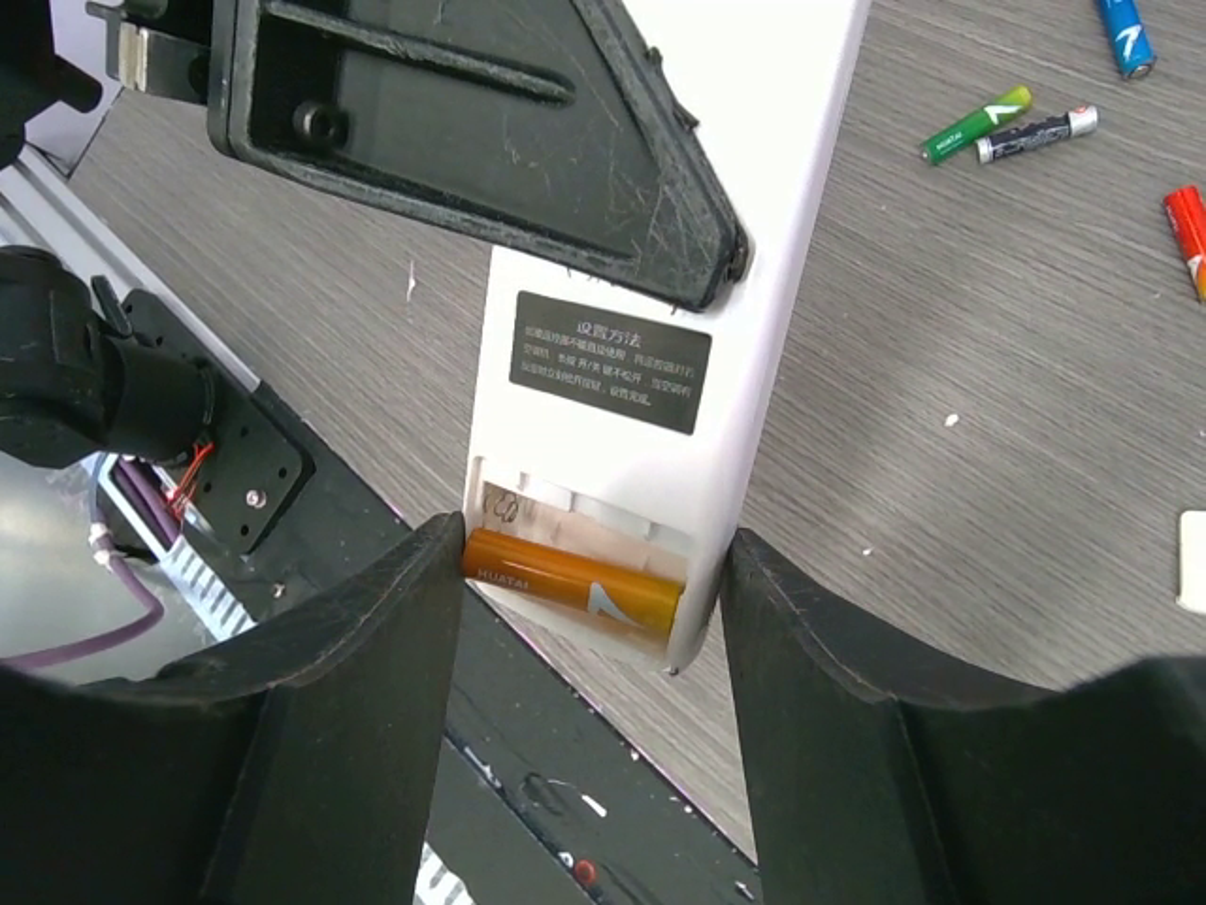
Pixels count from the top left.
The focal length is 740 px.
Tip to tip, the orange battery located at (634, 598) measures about 4 centimetres.
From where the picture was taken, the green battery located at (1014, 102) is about 29 centimetres away.
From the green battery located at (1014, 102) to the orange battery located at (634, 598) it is 28 centimetres.
